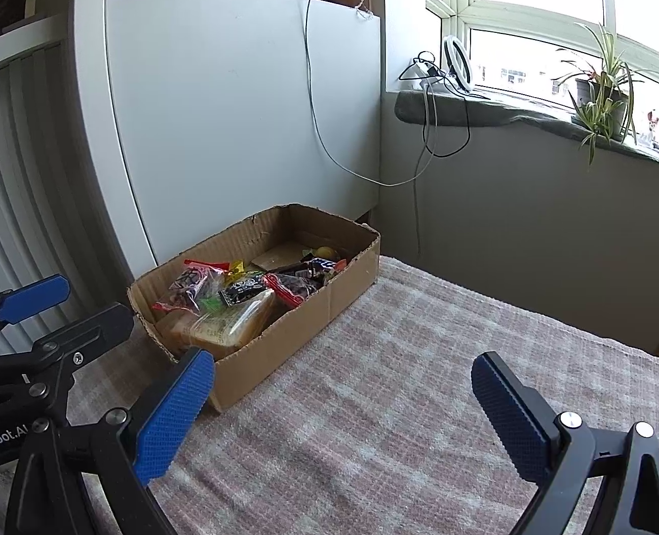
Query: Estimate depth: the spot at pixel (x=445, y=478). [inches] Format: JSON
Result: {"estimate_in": 7.4}
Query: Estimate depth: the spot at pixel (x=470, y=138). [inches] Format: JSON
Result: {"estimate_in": 24.1}
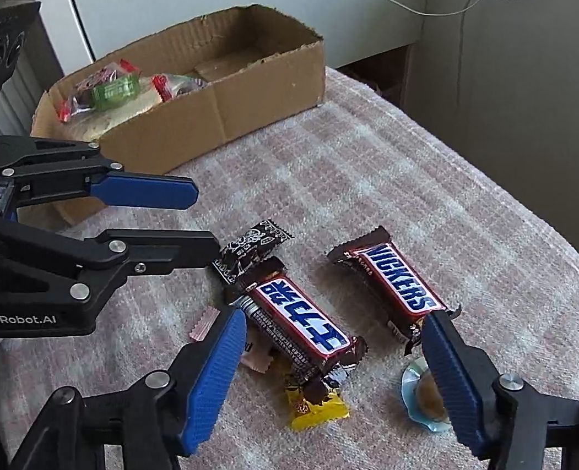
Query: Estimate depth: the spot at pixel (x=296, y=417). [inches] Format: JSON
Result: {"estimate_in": 5.7}
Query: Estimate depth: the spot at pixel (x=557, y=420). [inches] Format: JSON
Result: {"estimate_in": 2.1}
